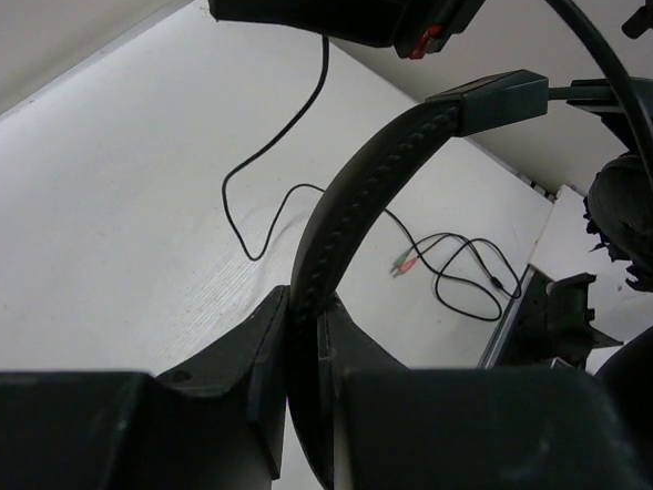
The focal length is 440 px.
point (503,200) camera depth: 0.714 m
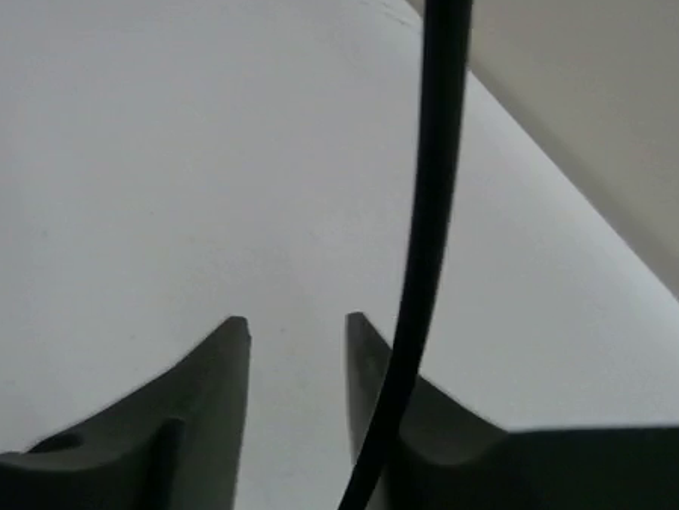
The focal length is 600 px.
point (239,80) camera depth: 0.499 m
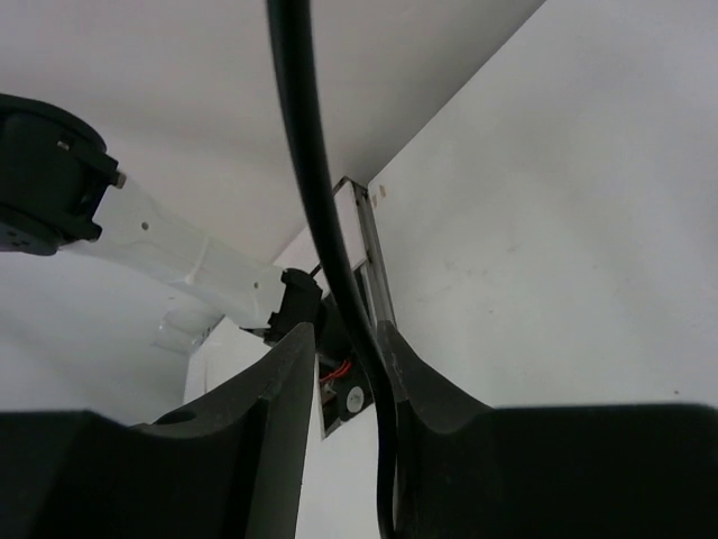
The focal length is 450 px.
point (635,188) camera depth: 0.350 m
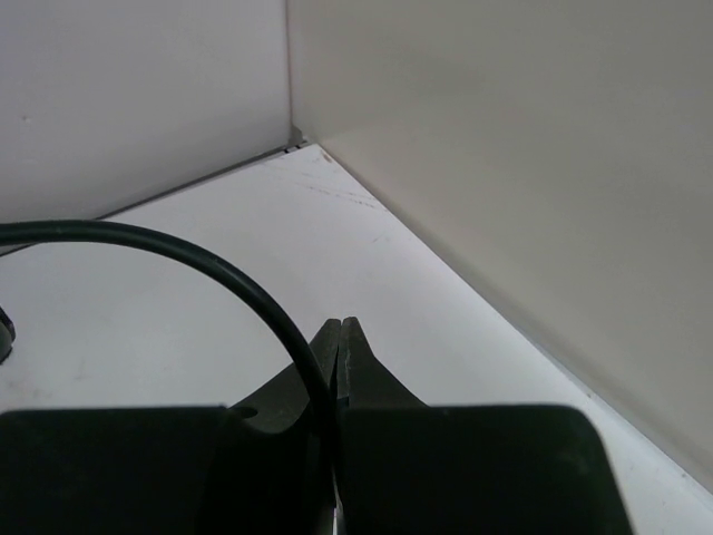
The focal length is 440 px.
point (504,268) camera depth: 0.634 m
